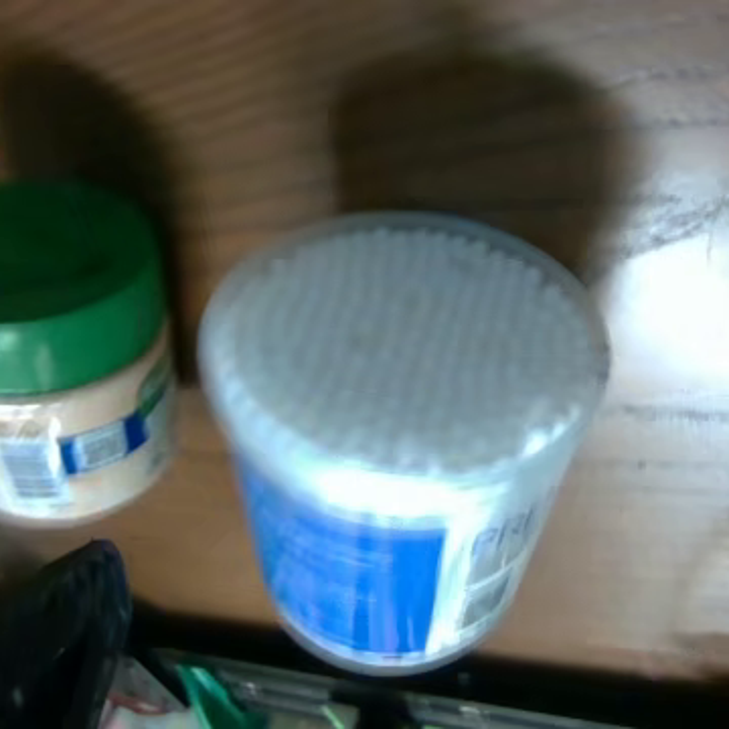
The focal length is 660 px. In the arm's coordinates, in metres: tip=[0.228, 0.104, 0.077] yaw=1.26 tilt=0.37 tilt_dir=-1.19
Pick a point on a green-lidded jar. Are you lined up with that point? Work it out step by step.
Green-lidded jar: at (15, 266)
Where the gripper would land: (492, 484)
Offset right in the image ≈ -0.129 m
Offset up in the image ≈ 0.005 m
Image right, in the arm's axes = (cos(yaw), sin(yaw)) = (cos(1.26), sin(1.26)) = (0.306, 0.952)
Image up, in the arm's axes = (-sin(yaw), cos(yaw)) = (-0.952, 0.306)
Move = offset right × image right + offset up × image up = -0.129 × (0.306, 0.952) + 0.005 × (-0.952, 0.306) = (-0.044, -0.121) m
Goal = tip + move = (0.228, 0.104) + (-0.044, -0.121) = (0.184, -0.017) m
Length of the move = √((-0.044)² + (-0.121)²) = 0.129 m
Lined up (within 0.02 m)? 0.129 ≥ 0.02, so no
